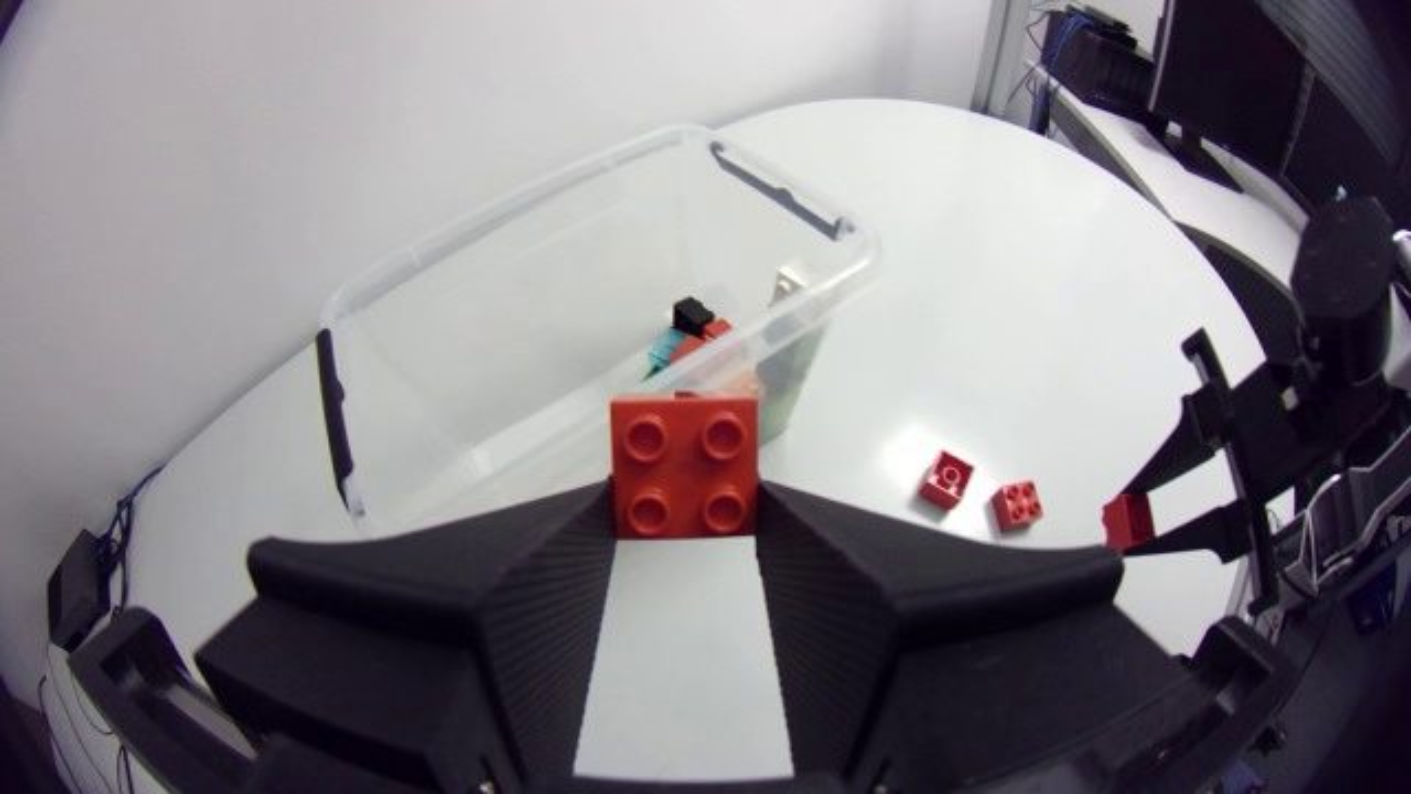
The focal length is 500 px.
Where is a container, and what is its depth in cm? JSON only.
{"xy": [552, 331], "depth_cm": 36.2}
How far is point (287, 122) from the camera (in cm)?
33.2
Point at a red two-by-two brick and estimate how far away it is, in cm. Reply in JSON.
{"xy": [686, 466], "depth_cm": 10.4}
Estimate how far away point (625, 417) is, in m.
0.104
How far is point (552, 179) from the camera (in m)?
0.297
